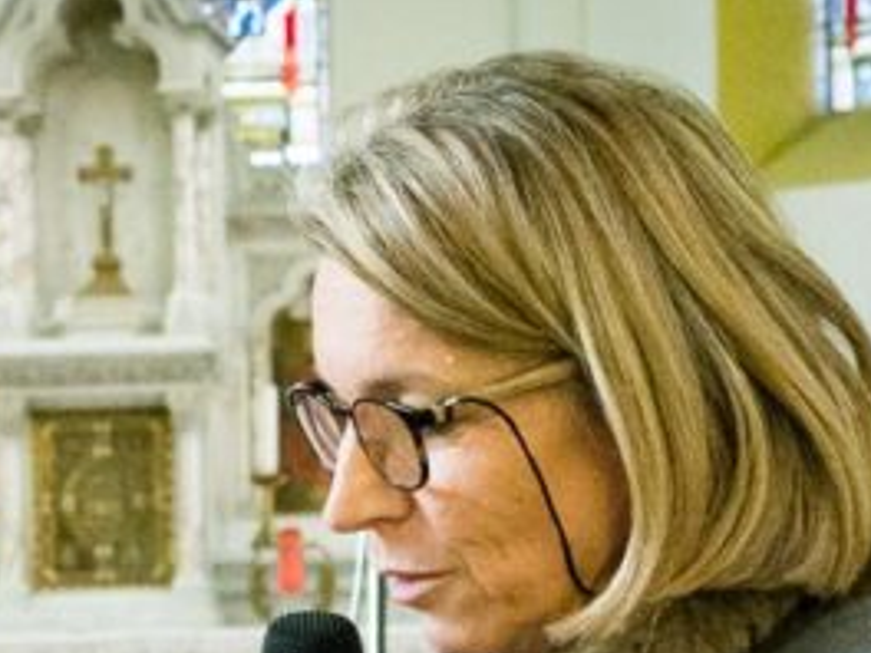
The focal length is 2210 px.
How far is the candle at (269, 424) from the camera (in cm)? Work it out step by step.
Edge pixels: (267, 381), (267, 478)
Physical size ≈ 29.3 cm
Apparent size = 478 − 381 = 97 px
Distance from the camera = focal length × physical size / apparent size = 2210 × 29.3 / 97 = 667.6 cm
